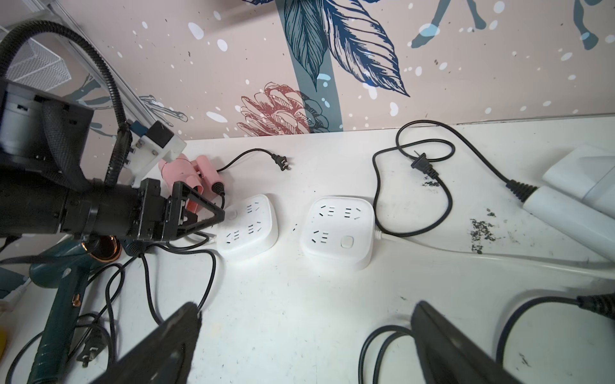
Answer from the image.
**Question:** gripper aperture needed for the white power strip seen at <246, 236>?
**Answer:** 103 mm.

**Question:** How far off is the black plug seen at <421, 164> from the white power strip seen at <246, 236>?
**Answer:** 300 mm.

